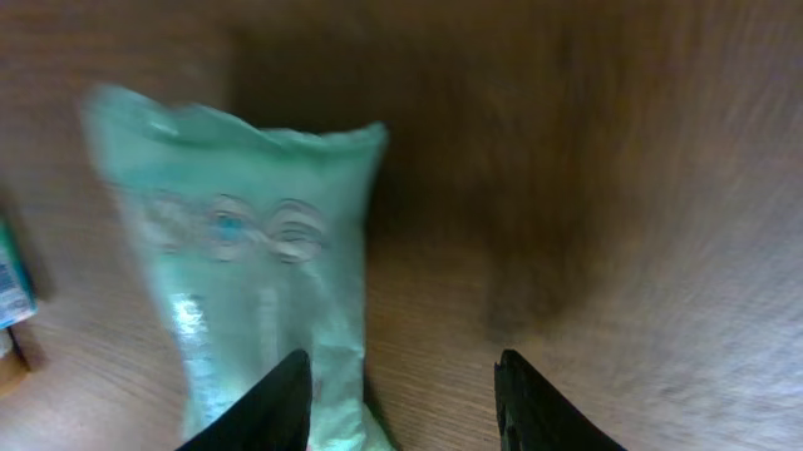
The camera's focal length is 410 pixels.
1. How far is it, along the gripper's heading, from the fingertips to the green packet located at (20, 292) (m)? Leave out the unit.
0.134
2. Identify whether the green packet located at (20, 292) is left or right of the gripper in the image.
left
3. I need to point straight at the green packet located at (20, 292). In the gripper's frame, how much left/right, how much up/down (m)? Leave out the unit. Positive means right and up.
[-0.232, -0.070]
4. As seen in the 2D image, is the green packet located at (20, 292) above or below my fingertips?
above
